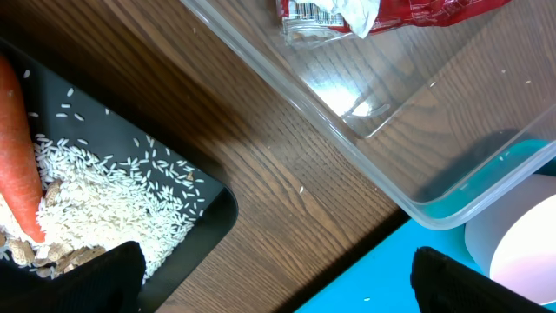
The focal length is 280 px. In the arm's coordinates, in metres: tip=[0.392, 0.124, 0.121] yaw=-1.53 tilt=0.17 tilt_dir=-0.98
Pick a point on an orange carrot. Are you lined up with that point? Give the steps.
Orange carrot: pixel (18, 149)
Spot straight below the gripper: (253, 143)
Gap right in the image ≈ -0.145 m
Gap up in the image ≈ 0.009 m, after correcting for the viewing angle (in raw pixels, the point is below the landing spot)
Image right, in the arm's axes = (cos(yaw), sin(yaw)) = (cos(-1.53), sin(-1.53)) = (0.041, -0.999)
Image up, in the arm's axes = (-sin(yaw), cos(yaw)) = (0.999, 0.041)
Move = gap right · image right + gap up · image up = -0.145 · (0.041, -0.999) + 0.009 · (0.999, 0.041) = (0.003, 0.145) m
New position = tip + move = (0.392, 0.124) + (0.003, 0.145) = (0.395, 0.269) m
Length of the move = √(0.003² + 0.145²) = 0.145 m
Lined up (within 0.02 m)? 0.145 ≥ 0.02, so no
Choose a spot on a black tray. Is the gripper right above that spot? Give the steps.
Black tray: pixel (208, 216)
Spot straight below the gripper: (253, 143)
Gap right in the image ≈ -0.036 m
Gap up in the image ≈ -0.056 m
Image right, in the arm's axes = (cos(yaw), sin(yaw)) = (cos(-1.53), sin(-1.53)) = (0.041, -0.999)
Image up, in the arm's axes = (-sin(yaw), cos(yaw)) = (0.999, 0.041)
Move = gap right · image right + gap up · image up = -0.036 · (0.041, -0.999) + (-0.056) · (0.999, 0.041) = (-0.057, 0.034) m
New position = tip + move = (0.392, 0.124) + (-0.057, 0.034) = (0.335, 0.158) m
Length of the move = √((-0.057)² + 0.034²) = 0.066 m
Lined up (within 0.02 m)? 0.066 ≥ 0.02, so no
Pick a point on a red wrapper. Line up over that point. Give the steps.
Red wrapper: pixel (392, 13)
Spot straight below the gripper: (253, 143)
Gap right in the image ≈ 0.079 m
Gap up in the image ≈ 0.086 m
Image right, in the arm's axes = (cos(yaw), sin(yaw)) = (cos(-1.53), sin(-1.53)) = (0.041, -0.999)
Image up, in the arm's axes = (-sin(yaw), cos(yaw)) = (0.999, 0.041)
Move = gap right · image right + gap up · image up = 0.079 · (0.041, -0.999) + 0.086 · (0.999, 0.041) = (0.089, -0.075) m
New position = tip + move = (0.392, 0.124) + (0.089, -0.075) = (0.481, 0.049) m
Length of the move = √(0.089² + (-0.075)²) = 0.116 m
Already lined up (within 0.02 m)? 0.116 ≥ 0.02, so no
